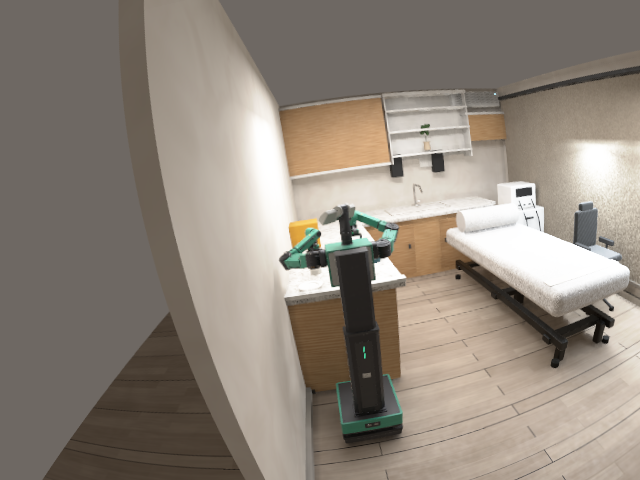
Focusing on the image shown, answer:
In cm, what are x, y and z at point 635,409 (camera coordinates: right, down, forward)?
(223.2, 119.9, 124.9)

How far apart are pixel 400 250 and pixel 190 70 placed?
12.354ft

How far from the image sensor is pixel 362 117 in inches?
174.22

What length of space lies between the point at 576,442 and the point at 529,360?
962 mm

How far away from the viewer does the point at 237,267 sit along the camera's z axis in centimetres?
112.5

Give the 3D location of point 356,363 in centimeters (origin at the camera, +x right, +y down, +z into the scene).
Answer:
(20.6, 69.7, 171.8)

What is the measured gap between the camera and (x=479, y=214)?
349.4 centimetres

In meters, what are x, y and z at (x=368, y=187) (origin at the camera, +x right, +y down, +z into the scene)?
(0.756, -0.818, 4.933)

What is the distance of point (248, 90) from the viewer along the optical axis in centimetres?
189.3

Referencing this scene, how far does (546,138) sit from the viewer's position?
353.5 centimetres

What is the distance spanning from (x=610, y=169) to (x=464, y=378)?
2817 millimetres

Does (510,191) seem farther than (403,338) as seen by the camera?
Yes

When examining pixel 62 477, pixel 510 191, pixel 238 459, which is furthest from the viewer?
pixel 510 191

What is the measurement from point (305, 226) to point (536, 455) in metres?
2.830

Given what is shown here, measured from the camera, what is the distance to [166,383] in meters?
2.718

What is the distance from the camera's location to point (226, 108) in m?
1.261

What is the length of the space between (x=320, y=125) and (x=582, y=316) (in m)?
4.139

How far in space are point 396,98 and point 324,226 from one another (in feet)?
7.544

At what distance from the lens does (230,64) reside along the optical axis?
1.414 meters

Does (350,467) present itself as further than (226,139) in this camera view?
Yes

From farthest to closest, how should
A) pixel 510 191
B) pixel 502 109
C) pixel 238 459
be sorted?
pixel 502 109, pixel 510 191, pixel 238 459

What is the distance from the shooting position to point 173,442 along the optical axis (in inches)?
76.90

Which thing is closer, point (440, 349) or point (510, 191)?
point (440, 349)
